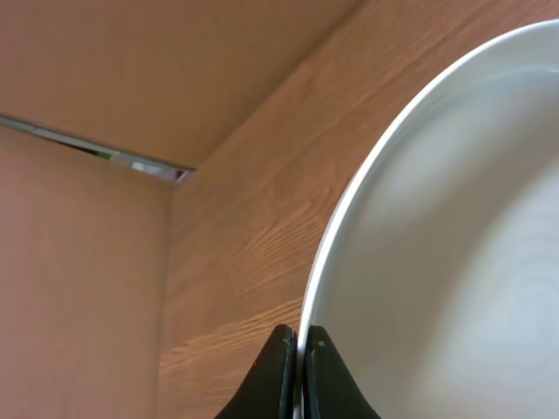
Depth of the white plate @ (508, 233) from the viewer?
126 millimetres
Quick check: how far is the spot at (58, 270) from the white plate @ (508, 233)?
835 millimetres
dist the spot at (55, 300) to the spot at (280, 72)?
607 millimetres
Can you tell how far the spot at (55, 300) is from the camera?
750 millimetres
Guess how far the spot at (162, 93) is from the lens.
703 millimetres
Is the spot at (117, 168) or the spot at (220, 118) the nearer one?
The spot at (220, 118)
